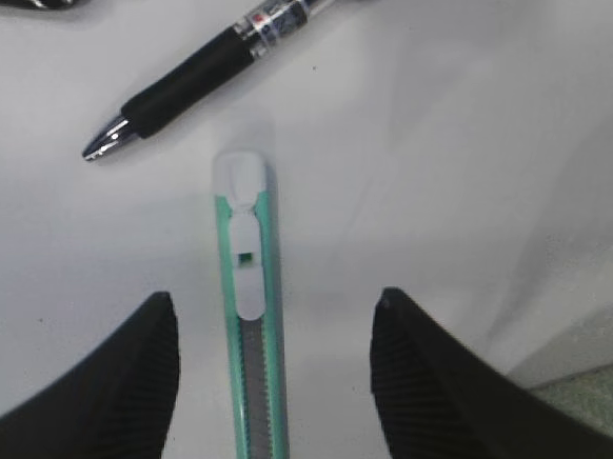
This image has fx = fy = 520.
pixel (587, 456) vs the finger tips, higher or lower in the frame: lower
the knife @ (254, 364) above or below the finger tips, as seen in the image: below
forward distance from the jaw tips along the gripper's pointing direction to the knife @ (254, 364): 2.7 cm
